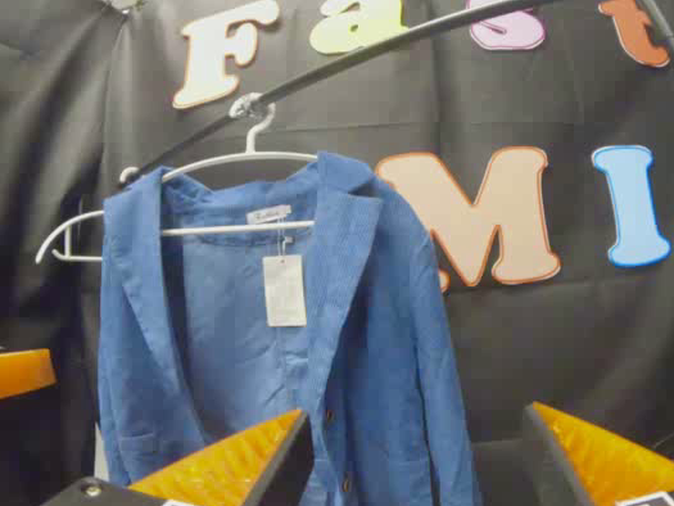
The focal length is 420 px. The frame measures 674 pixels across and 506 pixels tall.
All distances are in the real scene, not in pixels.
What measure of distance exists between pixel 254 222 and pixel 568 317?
2.078ft

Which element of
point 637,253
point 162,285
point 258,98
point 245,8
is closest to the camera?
point 162,285

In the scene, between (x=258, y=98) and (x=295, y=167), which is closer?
(x=258, y=98)

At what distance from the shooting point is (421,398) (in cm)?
43.8

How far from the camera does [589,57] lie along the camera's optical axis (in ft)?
2.36

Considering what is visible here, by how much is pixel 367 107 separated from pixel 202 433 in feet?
2.34

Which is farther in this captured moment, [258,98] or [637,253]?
[637,253]

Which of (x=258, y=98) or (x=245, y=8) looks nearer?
(x=258, y=98)

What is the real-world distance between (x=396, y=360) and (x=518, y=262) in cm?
42.8

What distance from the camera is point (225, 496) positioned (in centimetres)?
8.8

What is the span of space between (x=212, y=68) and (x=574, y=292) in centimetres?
97.2

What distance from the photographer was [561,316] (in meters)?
0.72

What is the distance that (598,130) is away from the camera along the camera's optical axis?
2.338ft

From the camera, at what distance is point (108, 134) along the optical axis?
874mm

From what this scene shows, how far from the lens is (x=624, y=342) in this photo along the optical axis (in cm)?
69.8

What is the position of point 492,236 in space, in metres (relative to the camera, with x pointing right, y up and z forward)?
(0.294, 0.034, 0.740)

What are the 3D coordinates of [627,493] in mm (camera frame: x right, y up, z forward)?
(68, -70, 66)

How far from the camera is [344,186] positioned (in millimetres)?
424

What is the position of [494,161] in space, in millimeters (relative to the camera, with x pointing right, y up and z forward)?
(304, 205, 741)

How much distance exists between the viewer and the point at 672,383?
0.69 metres

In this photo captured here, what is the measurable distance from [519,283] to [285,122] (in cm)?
59.9

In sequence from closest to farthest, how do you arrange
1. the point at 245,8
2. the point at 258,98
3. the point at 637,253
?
1. the point at 258,98
2. the point at 637,253
3. the point at 245,8

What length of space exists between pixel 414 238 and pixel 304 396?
250 mm
